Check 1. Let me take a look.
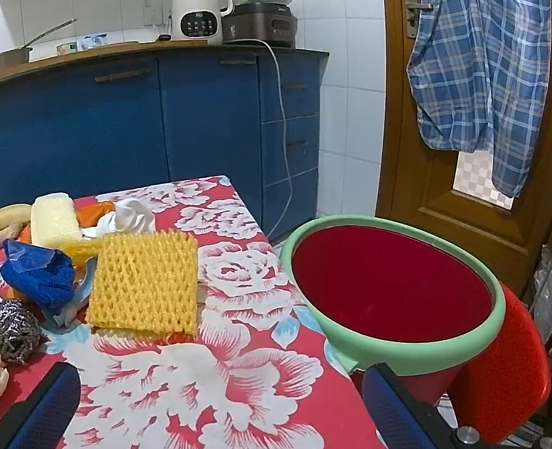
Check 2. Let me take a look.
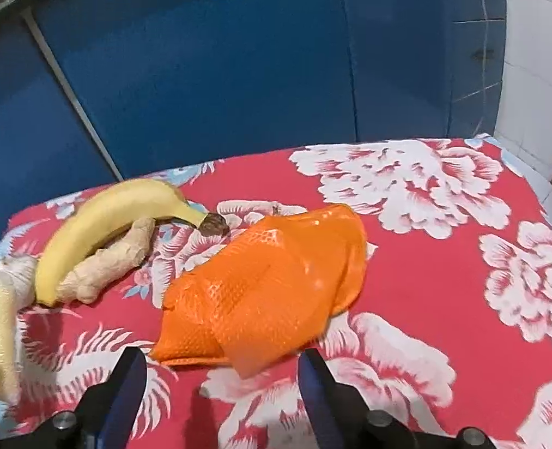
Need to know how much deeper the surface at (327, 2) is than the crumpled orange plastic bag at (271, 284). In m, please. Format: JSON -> {"value_m": 0.310}
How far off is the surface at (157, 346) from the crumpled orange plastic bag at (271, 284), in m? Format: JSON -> {"value_m": 0.068}
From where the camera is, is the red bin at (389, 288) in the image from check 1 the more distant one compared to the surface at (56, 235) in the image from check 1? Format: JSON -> {"value": true}
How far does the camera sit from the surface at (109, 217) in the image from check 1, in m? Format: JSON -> {"value_m": 0.309}
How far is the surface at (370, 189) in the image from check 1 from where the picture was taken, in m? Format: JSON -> {"value_m": 1.390}
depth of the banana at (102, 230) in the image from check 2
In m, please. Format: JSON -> {"value_m": 0.242}
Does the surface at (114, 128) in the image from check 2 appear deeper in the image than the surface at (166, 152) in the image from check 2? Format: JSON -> {"value": false}
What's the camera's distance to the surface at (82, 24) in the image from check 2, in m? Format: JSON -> {"value_m": 0.321}
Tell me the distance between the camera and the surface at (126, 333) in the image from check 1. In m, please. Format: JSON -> {"value_m": 0.221}
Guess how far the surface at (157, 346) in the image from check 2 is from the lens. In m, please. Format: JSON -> {"value_m": 0.158}
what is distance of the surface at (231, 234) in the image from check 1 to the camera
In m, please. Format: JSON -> {"value_m": 0.362}
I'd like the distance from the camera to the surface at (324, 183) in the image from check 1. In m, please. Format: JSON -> {"value_m": 1.519}
